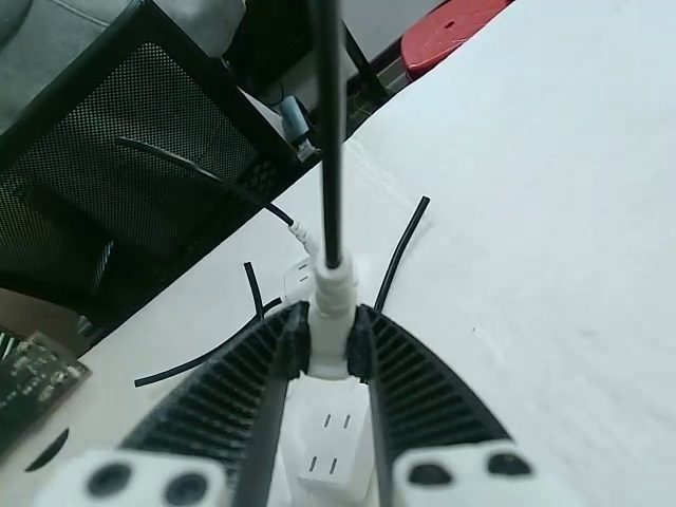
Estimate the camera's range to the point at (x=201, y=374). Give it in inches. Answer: 4.0 inches
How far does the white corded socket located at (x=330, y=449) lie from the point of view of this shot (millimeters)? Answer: 236 millimeters
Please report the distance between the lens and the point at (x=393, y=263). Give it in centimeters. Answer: 31.3 centimeters
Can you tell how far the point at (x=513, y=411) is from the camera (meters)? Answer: 0.220 meters
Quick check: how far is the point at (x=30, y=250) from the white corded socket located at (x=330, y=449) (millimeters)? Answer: 684 millimeters
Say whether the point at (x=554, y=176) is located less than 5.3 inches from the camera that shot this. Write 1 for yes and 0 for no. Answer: 0
